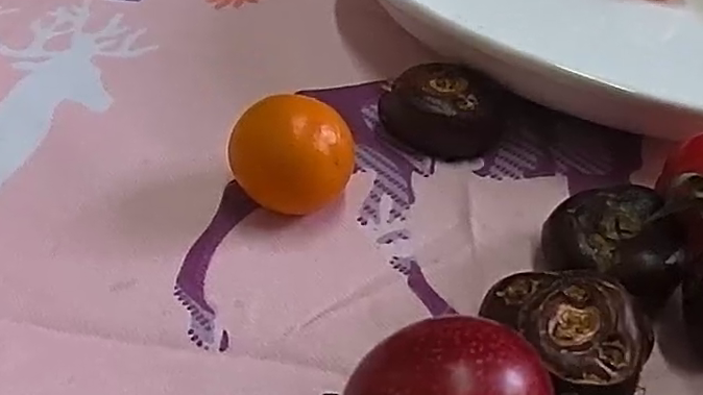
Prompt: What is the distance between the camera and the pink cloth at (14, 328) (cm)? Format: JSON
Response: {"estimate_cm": 14.2}

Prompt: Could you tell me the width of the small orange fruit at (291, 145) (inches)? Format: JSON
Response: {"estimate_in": 1.5}

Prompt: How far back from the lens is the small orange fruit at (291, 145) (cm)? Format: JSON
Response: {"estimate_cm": 17.4}

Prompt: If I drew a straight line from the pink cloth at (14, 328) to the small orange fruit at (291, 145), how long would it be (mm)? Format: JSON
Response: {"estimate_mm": 93}

